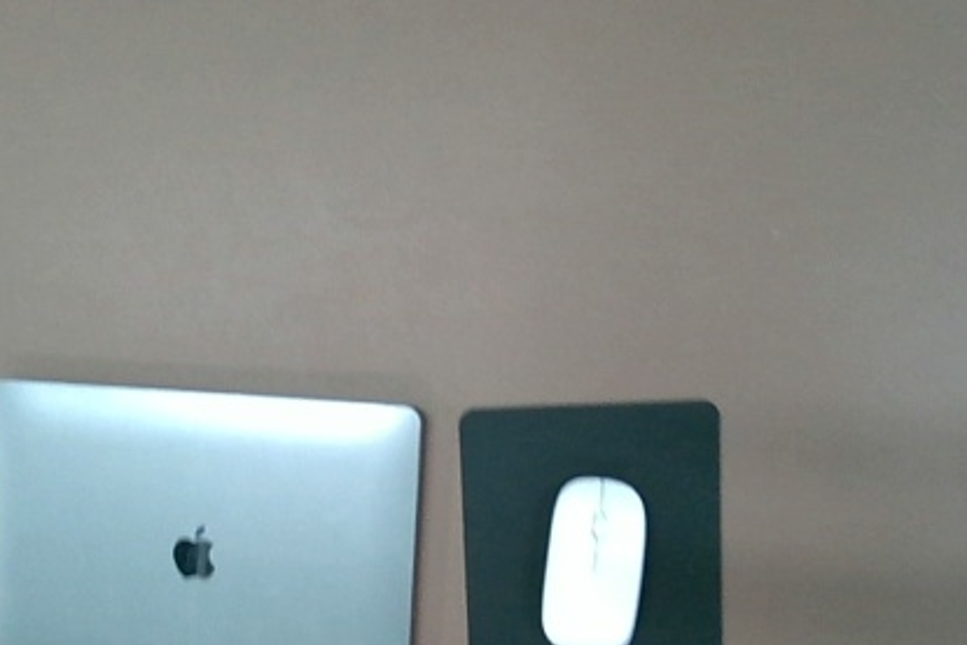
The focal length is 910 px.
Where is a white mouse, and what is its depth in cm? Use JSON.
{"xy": [599, 529], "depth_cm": 56.7}
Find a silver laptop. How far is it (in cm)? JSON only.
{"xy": [204, 545], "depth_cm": 61.6}
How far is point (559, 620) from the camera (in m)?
0.58
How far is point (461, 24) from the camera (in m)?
0.56
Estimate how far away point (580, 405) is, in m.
0.58
